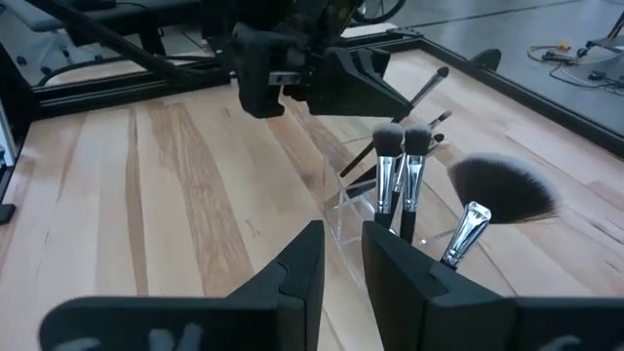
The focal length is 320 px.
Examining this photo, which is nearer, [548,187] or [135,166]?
[548,187]

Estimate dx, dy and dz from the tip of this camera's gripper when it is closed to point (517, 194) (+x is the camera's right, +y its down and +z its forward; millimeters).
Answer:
(109, -8, 76)

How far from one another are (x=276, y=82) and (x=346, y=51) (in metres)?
0.07

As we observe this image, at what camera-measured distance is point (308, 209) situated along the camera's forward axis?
0.34m

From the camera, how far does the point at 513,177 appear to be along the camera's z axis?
188mm

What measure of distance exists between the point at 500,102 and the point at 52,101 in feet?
2.29

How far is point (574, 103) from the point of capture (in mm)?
2168

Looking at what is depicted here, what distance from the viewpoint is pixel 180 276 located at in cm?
27.9

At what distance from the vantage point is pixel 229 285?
27.3 cm

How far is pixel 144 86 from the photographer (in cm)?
50.6

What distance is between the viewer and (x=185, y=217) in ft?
1.08

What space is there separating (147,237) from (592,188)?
0.49m

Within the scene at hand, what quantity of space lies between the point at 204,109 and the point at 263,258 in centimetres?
29.1

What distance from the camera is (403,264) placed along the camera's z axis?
0.07 m

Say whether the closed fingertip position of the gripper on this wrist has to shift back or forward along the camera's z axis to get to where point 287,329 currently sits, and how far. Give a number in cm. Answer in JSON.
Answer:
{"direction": "back", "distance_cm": 6.7}

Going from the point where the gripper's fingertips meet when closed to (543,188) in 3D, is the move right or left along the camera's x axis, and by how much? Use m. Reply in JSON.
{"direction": "right", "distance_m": 0.118}

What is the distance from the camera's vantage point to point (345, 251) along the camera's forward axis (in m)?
0.30

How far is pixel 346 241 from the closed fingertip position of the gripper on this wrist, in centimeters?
20.6

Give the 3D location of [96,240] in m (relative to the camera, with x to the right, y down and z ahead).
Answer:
(-0.212, 0.062, 0.306)

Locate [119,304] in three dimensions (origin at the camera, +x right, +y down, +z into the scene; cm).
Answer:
(-2.2, 1.5, 3.6)

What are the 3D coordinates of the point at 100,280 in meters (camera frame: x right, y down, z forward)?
(-0.186, 0.090, 0.275)

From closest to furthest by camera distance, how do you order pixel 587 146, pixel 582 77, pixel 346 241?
pixel 346 241 → pixel 587 146 → pixel 582 77

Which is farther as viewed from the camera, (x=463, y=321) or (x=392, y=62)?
(x=392, y=62)

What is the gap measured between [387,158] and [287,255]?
0.575ft

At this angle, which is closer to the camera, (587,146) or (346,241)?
(346,241)

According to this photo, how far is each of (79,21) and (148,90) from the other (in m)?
0.12

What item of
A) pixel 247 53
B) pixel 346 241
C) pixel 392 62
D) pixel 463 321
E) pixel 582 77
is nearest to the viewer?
pixel 463 321
